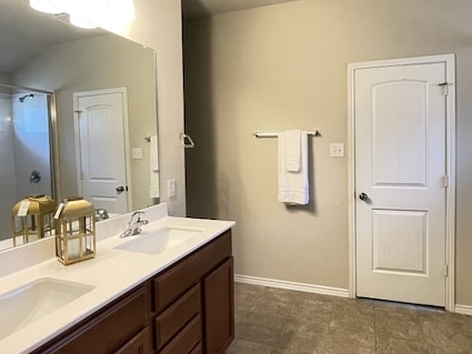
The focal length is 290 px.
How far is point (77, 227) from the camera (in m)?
1.243
